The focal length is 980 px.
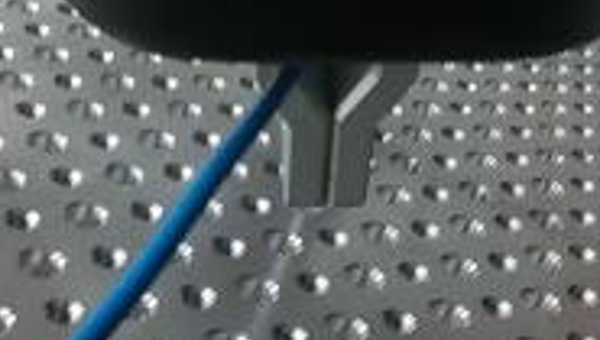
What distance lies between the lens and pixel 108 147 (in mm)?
235

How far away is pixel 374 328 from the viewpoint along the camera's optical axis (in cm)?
20.7

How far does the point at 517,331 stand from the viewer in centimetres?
22.3

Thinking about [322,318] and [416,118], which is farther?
[416,118]

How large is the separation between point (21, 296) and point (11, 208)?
0.090 feet

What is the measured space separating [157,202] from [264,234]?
0.084ft

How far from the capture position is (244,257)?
214 millimetres

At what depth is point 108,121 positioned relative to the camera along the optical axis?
9.63 inches

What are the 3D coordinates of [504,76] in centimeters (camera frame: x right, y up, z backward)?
(7.2, 3.3, -35.1)

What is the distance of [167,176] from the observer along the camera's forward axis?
9.37 inches

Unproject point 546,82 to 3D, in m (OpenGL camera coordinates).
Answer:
(0.089, 0.032, -0.361)

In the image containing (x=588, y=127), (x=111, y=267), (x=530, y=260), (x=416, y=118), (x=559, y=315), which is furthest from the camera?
(x=588, y=127)

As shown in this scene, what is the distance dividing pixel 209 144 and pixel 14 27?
6.7 cm

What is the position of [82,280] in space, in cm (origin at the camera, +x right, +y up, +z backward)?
(-4.3, -2.2, -19.2)

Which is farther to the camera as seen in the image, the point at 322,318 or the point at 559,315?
the point at 559,315

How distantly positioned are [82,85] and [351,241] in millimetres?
83

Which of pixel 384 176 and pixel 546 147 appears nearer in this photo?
pixel 384 176

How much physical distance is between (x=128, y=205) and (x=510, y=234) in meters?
0.10

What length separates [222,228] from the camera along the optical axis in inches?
8.70

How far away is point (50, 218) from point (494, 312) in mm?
103

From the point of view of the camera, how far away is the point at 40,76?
0.830ft

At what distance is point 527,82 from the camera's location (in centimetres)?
35.3

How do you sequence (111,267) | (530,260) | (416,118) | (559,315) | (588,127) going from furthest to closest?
(588,127) > (416,118) > (530,260) > (559,315) > (111,267)
